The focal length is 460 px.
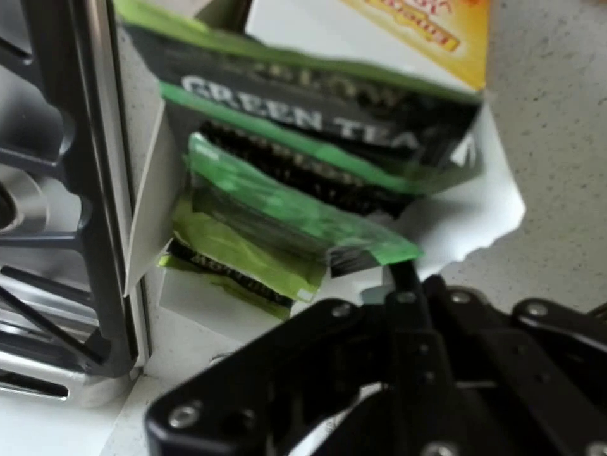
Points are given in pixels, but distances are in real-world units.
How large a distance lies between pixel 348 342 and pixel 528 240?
0.225 m

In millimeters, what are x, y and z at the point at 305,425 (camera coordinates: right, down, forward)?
(0, 47, 111)

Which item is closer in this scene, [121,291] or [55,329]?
[121,291]

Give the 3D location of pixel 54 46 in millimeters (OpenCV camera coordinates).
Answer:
(-119, -87, 227)

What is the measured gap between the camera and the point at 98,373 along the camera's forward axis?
45.5 centimetres

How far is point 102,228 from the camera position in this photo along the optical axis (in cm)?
31.7

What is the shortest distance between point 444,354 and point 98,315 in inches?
13.49

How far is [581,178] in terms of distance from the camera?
260mm

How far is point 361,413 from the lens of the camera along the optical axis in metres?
0.089

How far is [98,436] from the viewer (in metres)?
0.492

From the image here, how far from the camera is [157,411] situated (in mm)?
88

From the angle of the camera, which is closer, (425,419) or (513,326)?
(425,419)

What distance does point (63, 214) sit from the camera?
16.07 inches

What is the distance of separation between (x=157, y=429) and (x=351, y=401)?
5.6cm

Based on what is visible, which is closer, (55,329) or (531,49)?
(531,49)

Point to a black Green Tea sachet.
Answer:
[290,107]

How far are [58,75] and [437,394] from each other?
238 millimetres

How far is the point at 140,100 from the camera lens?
0.286m
